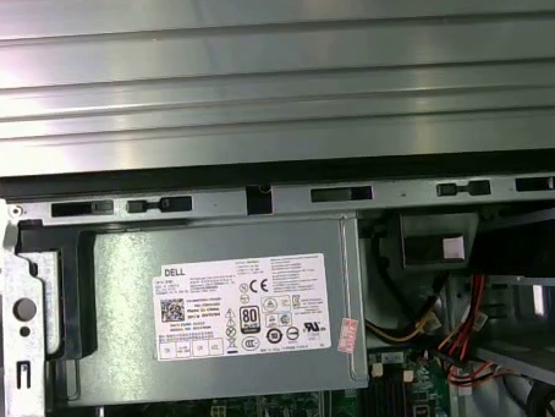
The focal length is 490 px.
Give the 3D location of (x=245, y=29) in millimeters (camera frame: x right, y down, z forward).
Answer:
(-26, -141, 393)

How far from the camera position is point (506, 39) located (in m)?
0.406

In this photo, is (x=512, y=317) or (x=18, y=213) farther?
(x=512, y=317)

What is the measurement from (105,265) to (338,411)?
220mm

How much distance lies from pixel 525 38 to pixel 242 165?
1.038ft

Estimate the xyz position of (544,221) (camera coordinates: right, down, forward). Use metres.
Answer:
(0.143, 0.008, 0.263)

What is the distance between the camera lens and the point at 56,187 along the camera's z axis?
0.662ft

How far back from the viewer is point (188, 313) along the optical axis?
0.690 feet

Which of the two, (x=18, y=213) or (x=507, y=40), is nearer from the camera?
(x=18, y=213)

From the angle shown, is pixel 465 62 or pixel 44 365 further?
pixel 465 62

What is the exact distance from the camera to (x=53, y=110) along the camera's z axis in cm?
37.5

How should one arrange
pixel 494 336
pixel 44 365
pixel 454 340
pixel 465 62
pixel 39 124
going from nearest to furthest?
1. pixel 44 365
2. pixel 454 340
3. pixel 494 336
4. pixel 39 124
5. pixel 465 62

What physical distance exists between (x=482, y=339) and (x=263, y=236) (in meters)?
0.210

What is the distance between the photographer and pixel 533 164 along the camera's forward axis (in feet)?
0.720

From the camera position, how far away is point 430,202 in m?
0.215

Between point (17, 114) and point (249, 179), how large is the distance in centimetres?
25.9

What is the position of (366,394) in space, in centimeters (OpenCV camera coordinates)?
(6.4, 13.5, 34.3)

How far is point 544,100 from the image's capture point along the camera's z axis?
1.319 ft

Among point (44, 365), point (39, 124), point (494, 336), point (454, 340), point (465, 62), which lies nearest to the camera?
point (44, 365)

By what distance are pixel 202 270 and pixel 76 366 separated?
2.73 inches

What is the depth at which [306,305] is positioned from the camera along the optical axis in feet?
0.703

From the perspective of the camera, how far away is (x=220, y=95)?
38.5 centimetres

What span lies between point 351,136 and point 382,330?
0.497 feet
